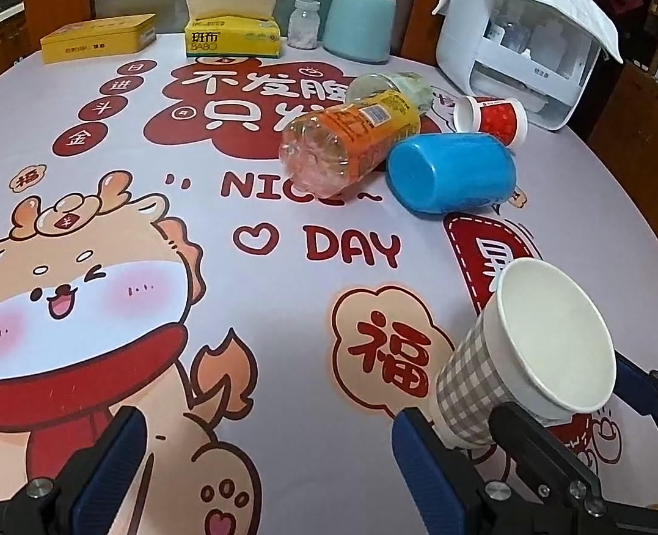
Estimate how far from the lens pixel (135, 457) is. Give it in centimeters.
About 8.9 centimeters.
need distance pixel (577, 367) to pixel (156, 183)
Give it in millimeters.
I'd say 293 millimeters.
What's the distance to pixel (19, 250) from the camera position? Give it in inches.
Roughly 7.6 inches from the viewpoint.
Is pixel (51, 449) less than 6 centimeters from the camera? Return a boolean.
False
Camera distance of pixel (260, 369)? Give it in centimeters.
It's about 18.3 centimeters away.
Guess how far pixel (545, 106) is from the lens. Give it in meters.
Pixel (545, 106) sits about 0.569 meters away.
